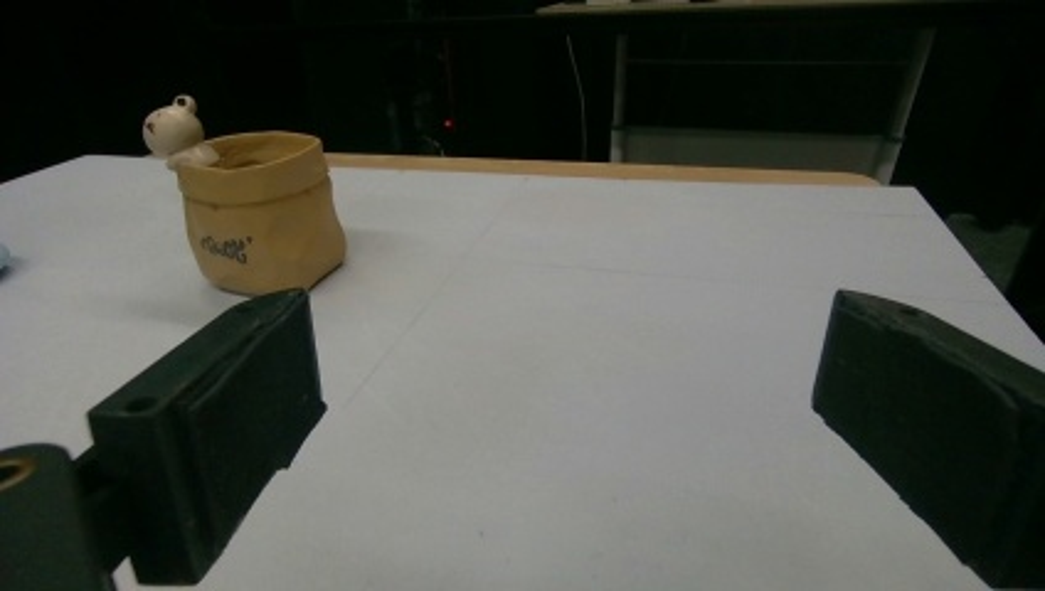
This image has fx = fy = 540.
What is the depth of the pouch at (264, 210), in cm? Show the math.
Real size ≈ 8.1 cm
Opposite edges: (186, 229), (332, 194)
Apparent size = √((332 − 186)² + (229 − 194)²) = 150 px
Depth = focal length × real size ÷ apparent size = 540 × 8.1 ÷ 150 = 29.2 cm
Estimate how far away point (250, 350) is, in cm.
7.3
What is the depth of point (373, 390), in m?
0.232
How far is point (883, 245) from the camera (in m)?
0.318
